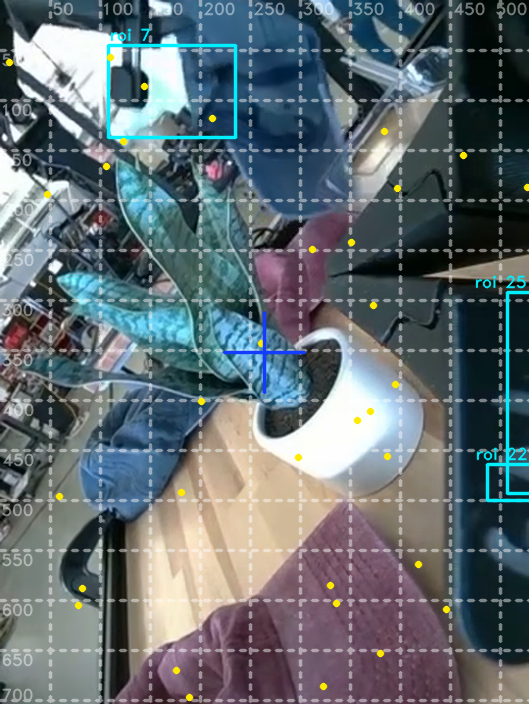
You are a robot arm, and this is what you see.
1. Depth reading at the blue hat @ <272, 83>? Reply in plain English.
Depth: 47.9 cm.
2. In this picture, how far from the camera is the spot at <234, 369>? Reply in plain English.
I'd say 29.3 cm.
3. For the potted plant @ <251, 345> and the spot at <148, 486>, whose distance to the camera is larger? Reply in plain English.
My answer is the spot at <148, 486>.
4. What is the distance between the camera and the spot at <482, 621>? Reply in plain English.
It's 3.6 cm away.
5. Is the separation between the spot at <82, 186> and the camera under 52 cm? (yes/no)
no
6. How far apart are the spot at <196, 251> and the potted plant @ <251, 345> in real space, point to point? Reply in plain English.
That's roughly 6.3 cm.
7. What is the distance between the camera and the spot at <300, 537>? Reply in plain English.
Approximately 35.9 cm.
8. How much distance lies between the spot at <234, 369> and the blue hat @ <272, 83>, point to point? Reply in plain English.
Somewhere around 34.8 cm.
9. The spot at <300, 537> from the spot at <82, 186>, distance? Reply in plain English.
Looks like 58.8 cm.
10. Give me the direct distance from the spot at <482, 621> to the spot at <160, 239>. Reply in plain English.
20.9 cm or so.
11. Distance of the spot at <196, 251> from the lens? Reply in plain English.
I'd say 25.2 cm.
